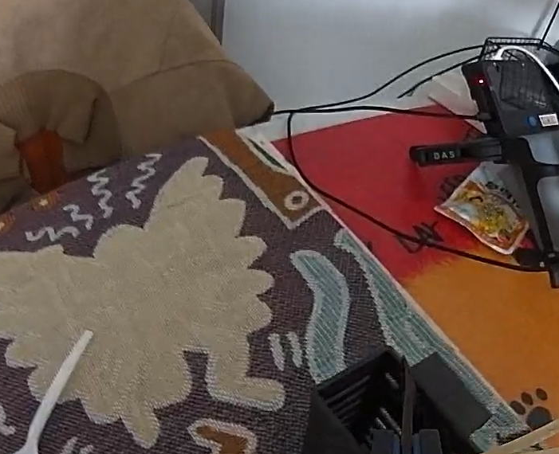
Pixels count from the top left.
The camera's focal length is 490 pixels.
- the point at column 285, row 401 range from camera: 323 mm
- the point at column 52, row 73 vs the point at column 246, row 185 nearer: the point at column 246, row 185
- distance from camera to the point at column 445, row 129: 588 mm
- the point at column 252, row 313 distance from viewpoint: 373 mm
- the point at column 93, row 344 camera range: 350 mm
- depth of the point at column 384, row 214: 467 mm
